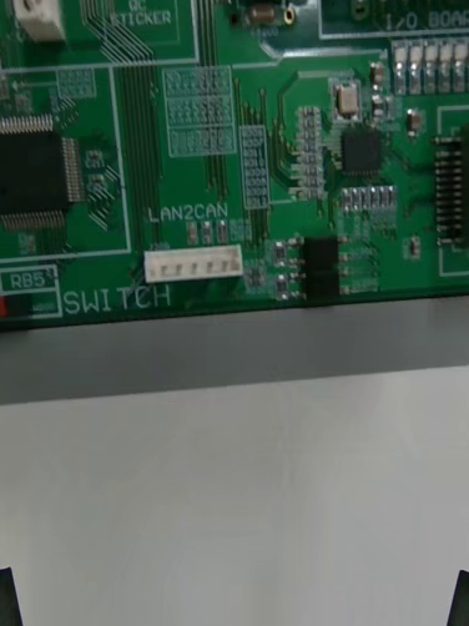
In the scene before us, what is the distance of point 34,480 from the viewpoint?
0.709ft

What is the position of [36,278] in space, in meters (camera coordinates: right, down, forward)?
(-0.026, -0.004, 0.065)

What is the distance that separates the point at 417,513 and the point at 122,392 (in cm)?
20.3

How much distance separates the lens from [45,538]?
219mm

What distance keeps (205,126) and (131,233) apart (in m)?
0.017

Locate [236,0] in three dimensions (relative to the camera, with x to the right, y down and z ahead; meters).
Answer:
(0.000, -0.039, 0.063)

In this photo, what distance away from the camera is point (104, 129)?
6.4 cm

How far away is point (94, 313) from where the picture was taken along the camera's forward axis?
66 mm

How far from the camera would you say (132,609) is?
0.734 ft

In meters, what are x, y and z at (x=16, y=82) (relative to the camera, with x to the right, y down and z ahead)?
(-0.027, -0.029, 0.063)

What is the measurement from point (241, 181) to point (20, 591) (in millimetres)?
238

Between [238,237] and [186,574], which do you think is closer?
[238,237]

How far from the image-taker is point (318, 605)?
227 millimetres

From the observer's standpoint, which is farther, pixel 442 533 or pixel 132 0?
pixel 442 533

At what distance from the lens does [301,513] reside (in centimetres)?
22.2

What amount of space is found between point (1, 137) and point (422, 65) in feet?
0.178

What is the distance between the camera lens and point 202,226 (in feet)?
0.216

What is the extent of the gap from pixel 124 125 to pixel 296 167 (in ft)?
0.074

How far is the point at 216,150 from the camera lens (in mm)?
65

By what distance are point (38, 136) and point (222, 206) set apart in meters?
0.025

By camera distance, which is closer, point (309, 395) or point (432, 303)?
point (432, 303)
